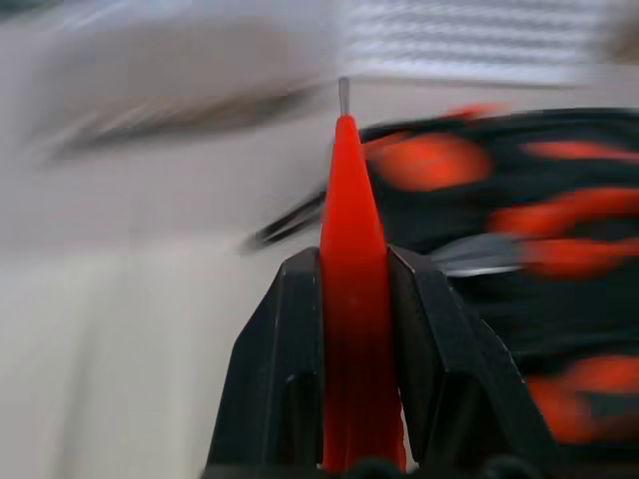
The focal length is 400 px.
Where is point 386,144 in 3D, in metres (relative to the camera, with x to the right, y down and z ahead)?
(0.036, -0.052, 0.210)

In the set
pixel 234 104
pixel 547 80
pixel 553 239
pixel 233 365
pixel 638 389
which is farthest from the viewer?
pixel 547 80

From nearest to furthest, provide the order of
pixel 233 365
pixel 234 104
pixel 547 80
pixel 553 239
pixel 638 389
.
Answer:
pixel 233 365, pixel 638 389, pixel 553 239, pixel 234 104, pixel 547 80

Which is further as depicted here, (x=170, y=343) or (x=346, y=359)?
(x=170, y=343)

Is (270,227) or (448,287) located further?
(270,227)

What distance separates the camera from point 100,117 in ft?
0.79

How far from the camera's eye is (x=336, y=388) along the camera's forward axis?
76 millimetres

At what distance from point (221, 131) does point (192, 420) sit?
0.19m

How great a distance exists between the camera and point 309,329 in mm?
64

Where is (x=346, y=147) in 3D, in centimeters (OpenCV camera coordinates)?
(0.9, -3.0, 12.5)

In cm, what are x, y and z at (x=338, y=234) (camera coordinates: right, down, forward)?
(0.5, -0.2, 9.3)

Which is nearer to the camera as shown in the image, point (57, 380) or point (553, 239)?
point (57, 380)

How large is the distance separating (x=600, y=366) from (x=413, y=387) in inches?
4.13

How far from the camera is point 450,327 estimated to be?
6.3 centimetres

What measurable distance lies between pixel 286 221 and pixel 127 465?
12.4cm

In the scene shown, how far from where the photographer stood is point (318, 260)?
0.284ft

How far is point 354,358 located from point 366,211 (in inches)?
1.50

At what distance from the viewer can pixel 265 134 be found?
269 mm

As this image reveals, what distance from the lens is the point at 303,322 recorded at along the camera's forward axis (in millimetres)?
66

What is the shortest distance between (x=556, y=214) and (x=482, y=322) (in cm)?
14.6

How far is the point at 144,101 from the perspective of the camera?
251 mm

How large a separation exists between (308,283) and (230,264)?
11.7cm

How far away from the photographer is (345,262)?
0.09 m
